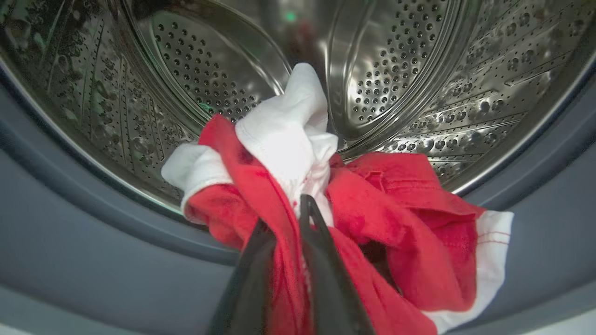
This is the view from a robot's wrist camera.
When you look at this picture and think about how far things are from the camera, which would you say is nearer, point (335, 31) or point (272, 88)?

Point (335, 31)

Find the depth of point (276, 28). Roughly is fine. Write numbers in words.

Thirty centimetres

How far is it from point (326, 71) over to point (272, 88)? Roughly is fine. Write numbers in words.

Eight centimetres

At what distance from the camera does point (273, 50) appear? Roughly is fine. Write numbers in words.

Thirty-one centimetres

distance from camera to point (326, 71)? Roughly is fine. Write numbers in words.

Thirty-two centimetres

